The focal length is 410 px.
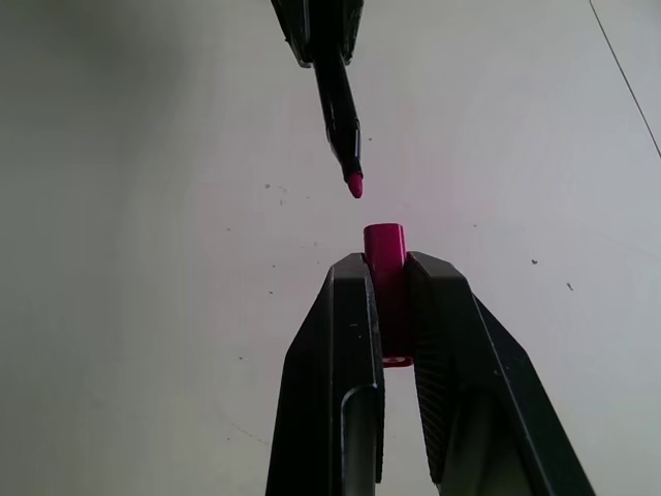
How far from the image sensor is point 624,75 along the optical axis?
0.275 metres

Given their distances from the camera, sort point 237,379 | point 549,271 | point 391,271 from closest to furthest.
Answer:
1. point 391,271
2. point 237,379
3. point 549,271

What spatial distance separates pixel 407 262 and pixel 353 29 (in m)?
0.084

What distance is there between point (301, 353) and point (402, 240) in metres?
0.045

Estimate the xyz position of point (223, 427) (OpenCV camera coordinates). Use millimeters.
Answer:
(-33, 58, 131)

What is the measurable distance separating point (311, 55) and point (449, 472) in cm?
12.3

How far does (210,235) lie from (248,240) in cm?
1.5

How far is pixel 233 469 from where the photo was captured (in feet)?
0.416

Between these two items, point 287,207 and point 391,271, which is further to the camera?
point 287,207

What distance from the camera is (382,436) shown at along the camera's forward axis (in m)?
0.063

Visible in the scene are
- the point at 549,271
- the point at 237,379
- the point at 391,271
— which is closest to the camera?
the point at 391,271

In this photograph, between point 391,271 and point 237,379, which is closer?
point 391,271

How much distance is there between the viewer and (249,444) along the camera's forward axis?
0.429ft

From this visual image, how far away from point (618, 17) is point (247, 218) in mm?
332

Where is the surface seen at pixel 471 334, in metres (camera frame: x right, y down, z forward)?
(0.024, 0.014, 0.067)

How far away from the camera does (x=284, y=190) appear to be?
0.575 ft

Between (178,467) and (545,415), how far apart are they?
0.358 feet

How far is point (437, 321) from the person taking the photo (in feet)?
0.227

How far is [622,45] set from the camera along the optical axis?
0.289m

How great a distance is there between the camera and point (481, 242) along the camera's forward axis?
0.618ft

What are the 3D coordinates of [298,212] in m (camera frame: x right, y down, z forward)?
(-0.011, -0.015, 0.173)

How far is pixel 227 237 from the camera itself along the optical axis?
0.161 metres
